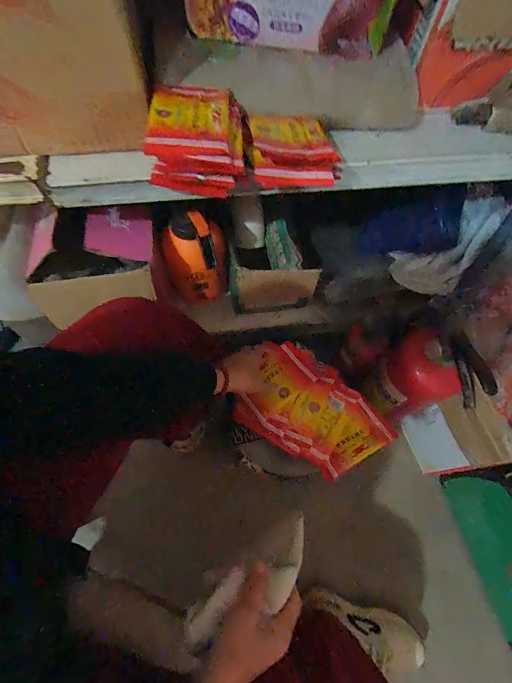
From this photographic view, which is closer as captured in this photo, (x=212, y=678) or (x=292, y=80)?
(x=212, y=678)

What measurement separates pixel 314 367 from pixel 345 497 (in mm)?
410

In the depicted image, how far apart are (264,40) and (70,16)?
12.07 inches

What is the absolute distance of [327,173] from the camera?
44.7 centimetres

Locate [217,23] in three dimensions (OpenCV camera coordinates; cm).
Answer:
(-5.4, -45.2, 48.9)

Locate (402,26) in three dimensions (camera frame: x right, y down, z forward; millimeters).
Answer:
(227, -484, 526)

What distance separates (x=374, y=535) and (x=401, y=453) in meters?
0.207

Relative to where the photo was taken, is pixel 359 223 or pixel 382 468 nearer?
pixel 359 223

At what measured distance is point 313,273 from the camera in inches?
25.55

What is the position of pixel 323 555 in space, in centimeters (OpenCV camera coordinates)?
(16.9, 52.9, 83.0)

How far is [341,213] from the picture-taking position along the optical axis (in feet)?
2.450

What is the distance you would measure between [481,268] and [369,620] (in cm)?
71.3

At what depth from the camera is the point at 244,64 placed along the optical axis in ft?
1.710

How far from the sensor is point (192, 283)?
28.99 inches

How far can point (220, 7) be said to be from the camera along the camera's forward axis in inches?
18.46

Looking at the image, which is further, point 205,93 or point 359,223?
point 359,223

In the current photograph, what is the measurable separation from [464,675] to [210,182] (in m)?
1.244

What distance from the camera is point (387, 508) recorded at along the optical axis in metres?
0.818

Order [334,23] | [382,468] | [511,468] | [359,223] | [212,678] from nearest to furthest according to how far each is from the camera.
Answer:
[212,678] < [334,23] < [511,468] < [359,223] < [382,468]

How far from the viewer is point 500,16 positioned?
0.482 meters

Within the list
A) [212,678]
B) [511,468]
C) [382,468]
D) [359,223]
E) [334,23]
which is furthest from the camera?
[382,468]

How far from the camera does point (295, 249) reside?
2.290 feet

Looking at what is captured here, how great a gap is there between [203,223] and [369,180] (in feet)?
0.911
